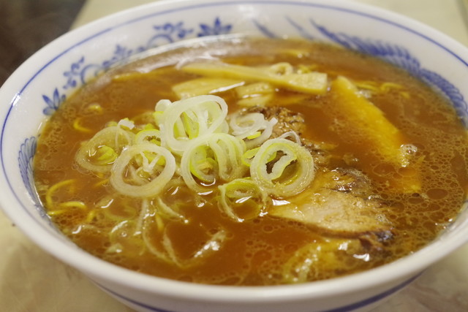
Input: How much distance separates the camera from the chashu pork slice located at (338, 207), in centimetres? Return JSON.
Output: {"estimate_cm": 26.7}
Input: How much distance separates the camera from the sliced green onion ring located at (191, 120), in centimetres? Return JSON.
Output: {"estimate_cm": 28.3}
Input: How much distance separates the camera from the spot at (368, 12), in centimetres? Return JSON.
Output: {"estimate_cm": 35.8}
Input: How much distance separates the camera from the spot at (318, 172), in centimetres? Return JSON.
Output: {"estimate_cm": 28.3}
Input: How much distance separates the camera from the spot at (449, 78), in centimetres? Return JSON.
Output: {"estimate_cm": 31.8}
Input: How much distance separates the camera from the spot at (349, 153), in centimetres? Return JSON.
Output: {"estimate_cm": 29.5}
